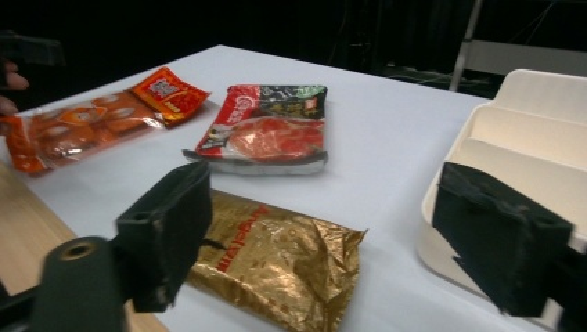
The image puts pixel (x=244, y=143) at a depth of 31.8 centimeters.
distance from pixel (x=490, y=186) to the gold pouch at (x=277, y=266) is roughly 16.1 centimeters
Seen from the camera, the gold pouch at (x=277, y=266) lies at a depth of 21.0 centimeters.
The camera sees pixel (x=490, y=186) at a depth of 7.6 centimeters.
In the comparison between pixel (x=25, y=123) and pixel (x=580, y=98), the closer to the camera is pixel (x=580, y=98).
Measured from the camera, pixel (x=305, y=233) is 23.2 centimeters away.
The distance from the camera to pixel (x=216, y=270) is 21.3 centimeters.
